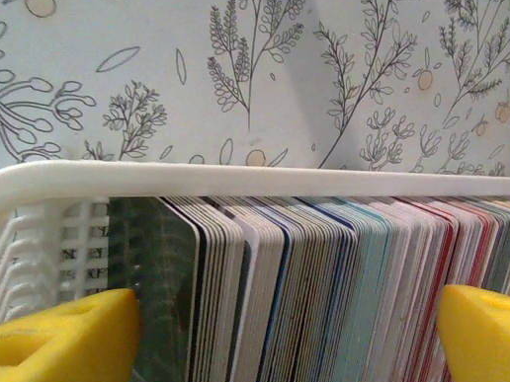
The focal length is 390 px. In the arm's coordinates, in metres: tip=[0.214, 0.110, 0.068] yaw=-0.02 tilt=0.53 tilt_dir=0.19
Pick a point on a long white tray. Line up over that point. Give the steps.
Long white tray: pixel (263, 178)
Spot straight below the gripper: (285, 302)
Error right in the image ≈ 0.003 m
Error up in the image ≈ 0.027 m
Image right, in the arm's axes = (cos(yaw), sin(yaw)) = (cos(-0.02), sin(-0.02)) = (1.000, -0.020)
Image up, in the arm's axes = (-sin(yaw), cos(yaw)) = (0.020, 1.000)
Move = error right · image right + error up · image up = 0.003 · (1.000, -0.020) + 0.027 · (0.020, 1.000) = (0.004, 0.027) m
Target = tip + move = (0.214, 0.110) + (0.004, 0.027) = (0.218, 0.137) m
Length of the move = √(0.004² + 0.027²) = 0.027 m
Lined up before moving (within 0.02 m)? 0.027 ≥ 0.02, so no
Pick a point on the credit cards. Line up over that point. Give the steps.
Credit cards: pixel (361, 289)
Spot straight below the gripper: (285, 302)
Error right in the image ≈ 0.023 m
Error up in the image ≈ -0.006 m (measured in the arm's xy plane; from this camera angle, the point appears above the landing spot)
Image right, in the arm's axes = (cos(yaw), sin(yaw)) = (cos(-0.02), sin(-0.02)) = (1.000, -0.020)
Image up, in the arm's axes = (-sin(yaw), cos(yaw)) = (0.020, 1.000)
Move = error right · image right + error up · image up = 0.023 · (1.000, -0.020) + (-0.006) · (0.020, 1.000) = (0.023, -0.006) m
Target = tip + move = (0.214, 0.110) + (0.023, -0.006) = (0.237, 0.104) m
Length of the move = √(0.023² + (-0.006)²) = 0.024 m
Lined up before moving (within 0.02 m)? 0.024 ≥ 0.02, so no
